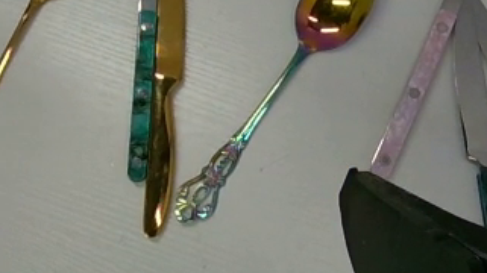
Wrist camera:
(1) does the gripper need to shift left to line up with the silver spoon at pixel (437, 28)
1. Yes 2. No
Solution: 2.
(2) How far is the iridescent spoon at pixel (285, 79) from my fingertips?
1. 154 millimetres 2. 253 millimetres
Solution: 2.
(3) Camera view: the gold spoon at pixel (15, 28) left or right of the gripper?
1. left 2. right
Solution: 1.
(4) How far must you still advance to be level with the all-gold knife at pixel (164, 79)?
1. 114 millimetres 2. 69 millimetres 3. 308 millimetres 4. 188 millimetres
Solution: 4.
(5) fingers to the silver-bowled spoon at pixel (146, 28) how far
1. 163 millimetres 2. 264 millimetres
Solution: 2.
